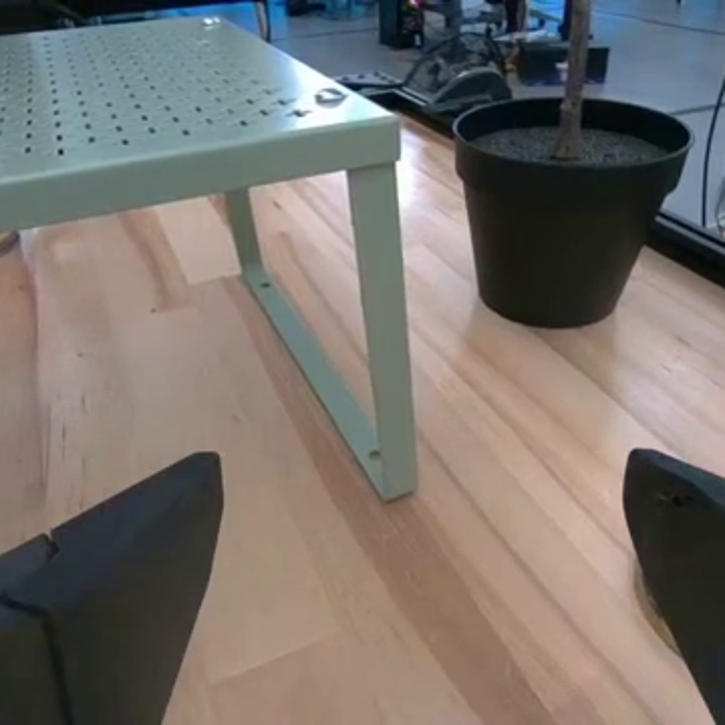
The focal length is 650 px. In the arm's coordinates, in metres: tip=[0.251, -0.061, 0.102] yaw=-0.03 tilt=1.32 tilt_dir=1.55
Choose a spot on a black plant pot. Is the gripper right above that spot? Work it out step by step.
Black plant pot: pixel (560, 214)
Going straight down, the gripper lands: below the image
Error right in the image ≈ 0.081 m
Error up in the image ≈ 0.216 m
Image right, in the arm's axes = (cos(yaw), sin(yaw)) = (cos(-0.03), sin(-0.03)) = (1.000, -0.030)
Image up, in the arm's axes = (-sin(yaw), cos(yaw)) = (0.030, 1.000)
Move = error right × image right + error up × image up = 0.081 × (1.000, -0.030) + 0.216 × (0.030, 1.000) = (0.087, 0.214) m
Goal = tip + move = (0.251, -0.061) + (0.087, 0.214) = (0.338, 0.153) m
Length of the move = √(0.087² + 0.214²) = 0.231 m
Lined up (within 0.02 m)? 0.231 ≥ 0.02, so no
